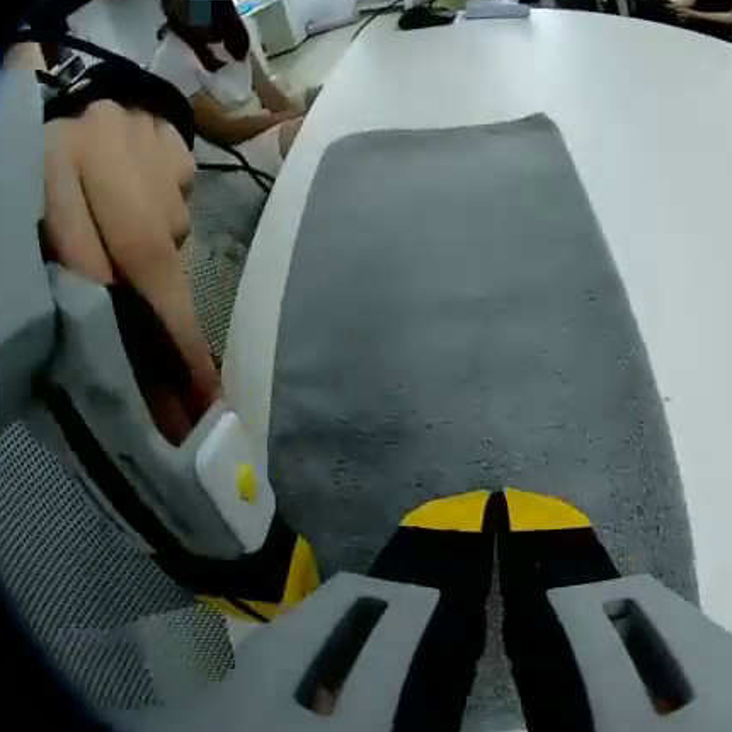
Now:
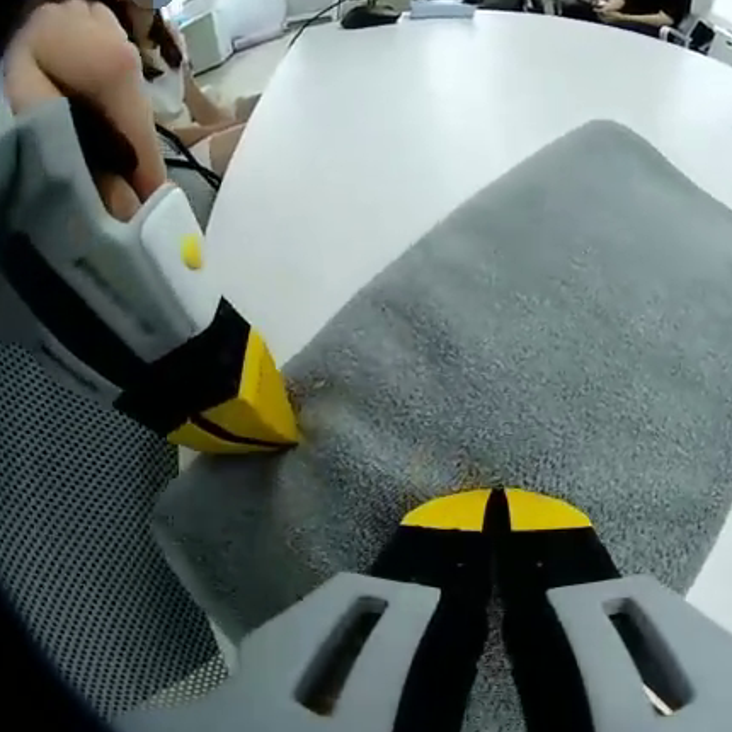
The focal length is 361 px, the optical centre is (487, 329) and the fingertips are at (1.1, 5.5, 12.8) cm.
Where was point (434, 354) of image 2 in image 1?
[442, 369]
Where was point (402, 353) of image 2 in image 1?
[411, 367]
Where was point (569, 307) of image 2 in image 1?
[577, 328]
